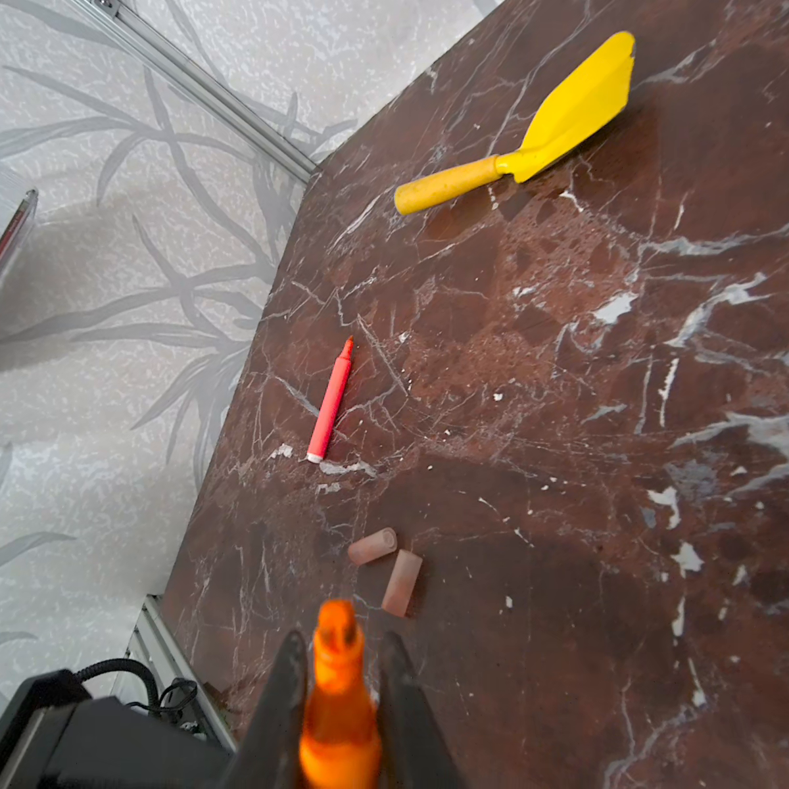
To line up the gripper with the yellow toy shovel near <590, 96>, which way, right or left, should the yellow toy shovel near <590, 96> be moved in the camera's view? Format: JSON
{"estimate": "left"}

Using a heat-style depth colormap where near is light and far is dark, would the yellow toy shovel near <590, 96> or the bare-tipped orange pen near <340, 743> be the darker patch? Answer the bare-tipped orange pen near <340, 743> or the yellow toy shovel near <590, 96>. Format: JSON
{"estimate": "the yellow toy shovel"}

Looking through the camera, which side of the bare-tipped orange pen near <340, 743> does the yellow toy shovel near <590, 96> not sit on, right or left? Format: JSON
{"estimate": "left"}

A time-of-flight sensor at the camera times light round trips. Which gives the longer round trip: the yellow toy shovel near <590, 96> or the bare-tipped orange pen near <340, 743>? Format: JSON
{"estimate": "the yellow toy shovel"}

